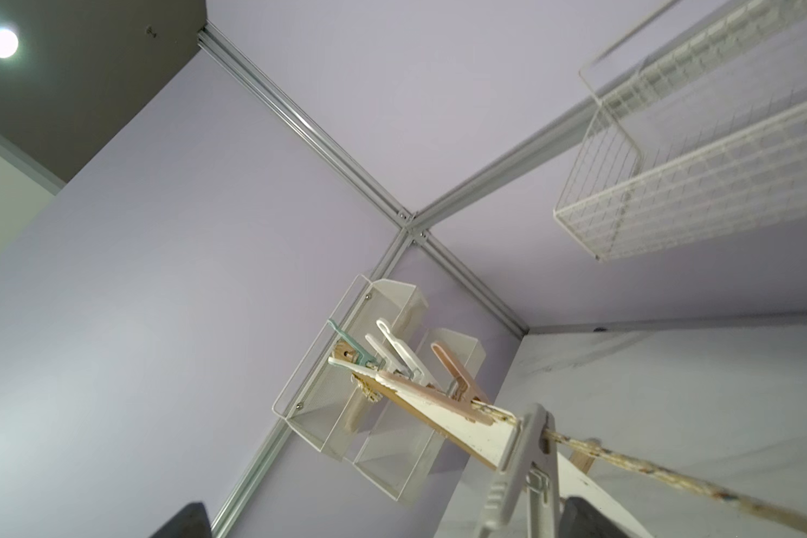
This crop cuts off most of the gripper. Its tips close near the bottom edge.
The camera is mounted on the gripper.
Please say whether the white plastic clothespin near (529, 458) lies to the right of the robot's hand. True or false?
True.
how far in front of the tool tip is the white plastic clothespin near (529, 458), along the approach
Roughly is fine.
5 centimetres.
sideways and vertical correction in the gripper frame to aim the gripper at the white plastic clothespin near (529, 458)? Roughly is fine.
Right 6 centimetres, then down 4 centimetres.
